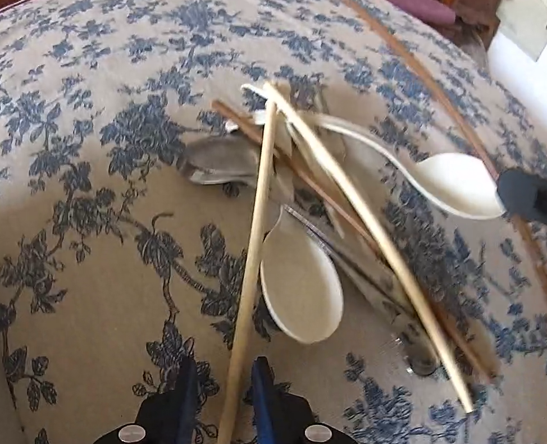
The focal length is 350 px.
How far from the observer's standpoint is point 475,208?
0.18 metres

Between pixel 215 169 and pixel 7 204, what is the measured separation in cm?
11.9

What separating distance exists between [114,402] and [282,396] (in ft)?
0.22

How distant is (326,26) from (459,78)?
0.15m

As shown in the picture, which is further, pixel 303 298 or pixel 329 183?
pixel 329 183

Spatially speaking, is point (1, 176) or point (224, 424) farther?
point (1, 176)

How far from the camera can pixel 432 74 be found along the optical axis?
30.1 cm

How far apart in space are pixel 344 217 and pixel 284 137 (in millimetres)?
55

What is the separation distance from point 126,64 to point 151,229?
0.16 m

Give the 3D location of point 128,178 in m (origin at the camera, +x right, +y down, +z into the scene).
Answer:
(-0.074, -0.025, 0.168)

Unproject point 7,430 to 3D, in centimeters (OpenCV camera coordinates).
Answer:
(-9.6, 7.2, 8.0)

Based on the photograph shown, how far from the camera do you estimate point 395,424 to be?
119 millimetres

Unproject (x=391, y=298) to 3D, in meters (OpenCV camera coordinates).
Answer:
(0.054, 0.033, 0.148)

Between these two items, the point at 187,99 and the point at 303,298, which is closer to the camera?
the point at 303,298

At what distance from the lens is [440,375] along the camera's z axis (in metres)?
0.13

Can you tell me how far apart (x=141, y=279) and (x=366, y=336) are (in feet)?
0.33

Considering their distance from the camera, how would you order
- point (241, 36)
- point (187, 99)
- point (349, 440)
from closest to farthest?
point (349, 440)
point (187, 99)
point (241, 36)

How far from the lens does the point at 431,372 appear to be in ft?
0.44

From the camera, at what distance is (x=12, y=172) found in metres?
0.16

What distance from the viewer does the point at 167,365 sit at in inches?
4.70

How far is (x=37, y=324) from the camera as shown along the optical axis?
0.12m

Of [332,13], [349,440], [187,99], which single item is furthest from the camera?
[332,13]

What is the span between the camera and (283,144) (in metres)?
0.18
